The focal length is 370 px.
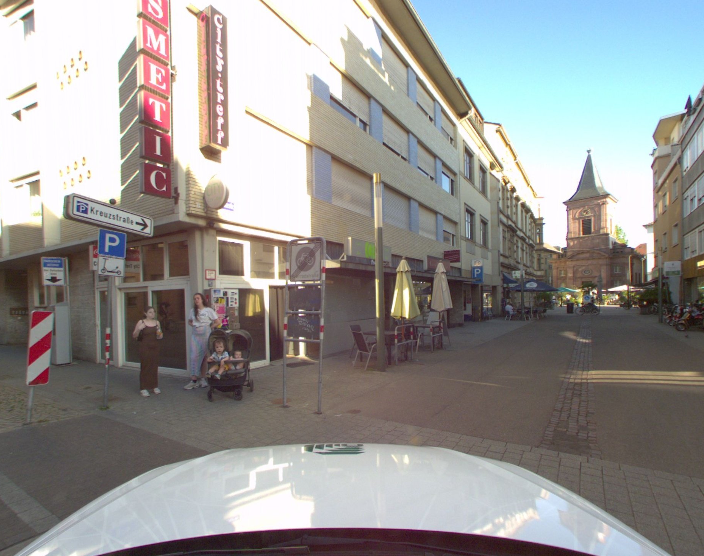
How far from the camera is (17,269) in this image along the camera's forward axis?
1389cm

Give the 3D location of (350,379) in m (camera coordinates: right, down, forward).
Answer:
(-0.06, 2.04, 7.42)

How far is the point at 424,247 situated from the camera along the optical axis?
56.1 ft

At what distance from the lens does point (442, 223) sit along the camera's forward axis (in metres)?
19.6

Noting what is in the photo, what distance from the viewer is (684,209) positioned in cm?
2663

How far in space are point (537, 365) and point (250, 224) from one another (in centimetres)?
745

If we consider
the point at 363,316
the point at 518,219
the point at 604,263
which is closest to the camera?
the point at 363,316

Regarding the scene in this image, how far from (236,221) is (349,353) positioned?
16.8 feet

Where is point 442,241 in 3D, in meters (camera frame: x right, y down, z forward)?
(4.59, -1.83, 19.52)

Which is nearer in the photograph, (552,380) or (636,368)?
(552,380)

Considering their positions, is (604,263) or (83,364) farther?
(604,263)

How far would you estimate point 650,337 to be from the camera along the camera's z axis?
15.3 meters

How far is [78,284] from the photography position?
32.6ft

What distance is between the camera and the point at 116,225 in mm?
5879

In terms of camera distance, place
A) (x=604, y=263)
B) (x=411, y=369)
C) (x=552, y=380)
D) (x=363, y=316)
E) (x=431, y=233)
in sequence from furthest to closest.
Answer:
1. (x=604, y=263)
2. (x=431, y=233)
3. (x=363, y=316)
4. (x=411, y=369)
5. (x=552, y=380)

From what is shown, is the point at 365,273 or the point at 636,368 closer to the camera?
the point at 636,368

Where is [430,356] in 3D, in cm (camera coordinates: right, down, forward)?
(214, 216, 1033)

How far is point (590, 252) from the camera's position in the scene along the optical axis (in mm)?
78904

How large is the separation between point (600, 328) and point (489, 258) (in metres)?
10.1

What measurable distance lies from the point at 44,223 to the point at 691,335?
940 inches

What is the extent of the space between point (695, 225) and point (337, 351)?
2523cm

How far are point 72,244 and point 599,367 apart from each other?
13.3 metres

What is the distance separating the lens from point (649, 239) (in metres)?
66.3
